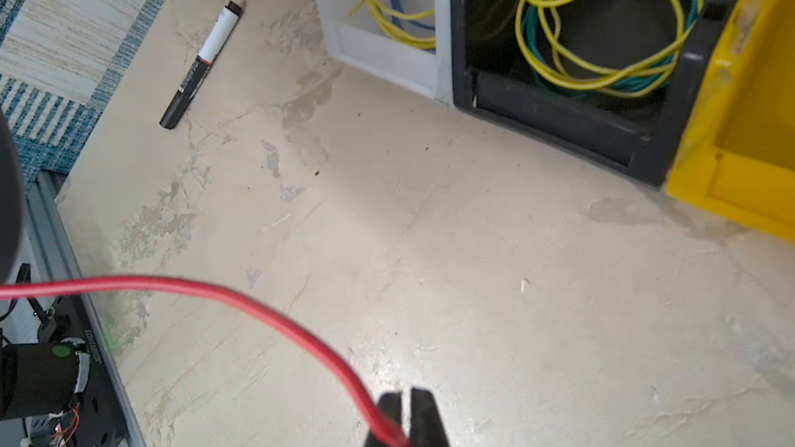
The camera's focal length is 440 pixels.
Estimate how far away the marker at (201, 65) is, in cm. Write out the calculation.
Actual span ≈ 14.5 cm
Edges: (166, 128), (236, 4)
Span in pixels = √((236 − 166)² + (128 − 4)²) = 142 px
Distance = focal length × actual span / span in pixels = 440 × 14.5 / 142 = 44.9 cm
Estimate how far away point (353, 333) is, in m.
0.303
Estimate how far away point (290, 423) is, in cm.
31.2
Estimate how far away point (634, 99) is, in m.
0.230
